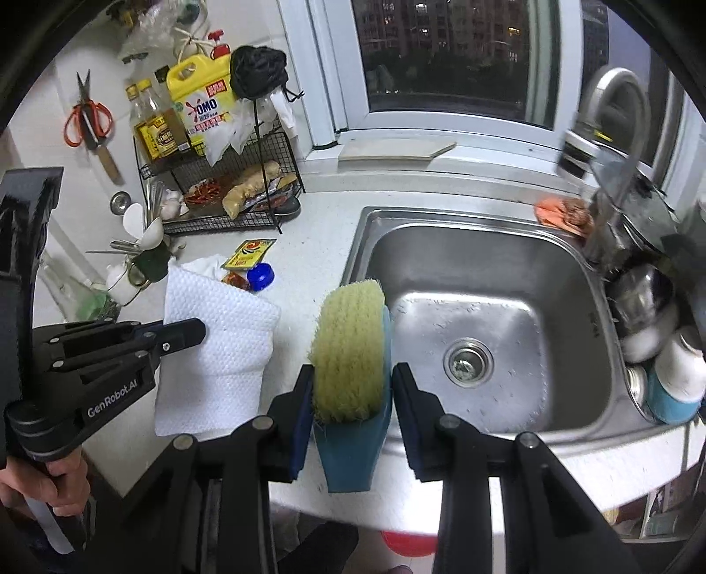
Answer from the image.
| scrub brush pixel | [350, 348] |
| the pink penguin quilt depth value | Not in the image |
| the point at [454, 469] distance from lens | 5.4 centimeters |
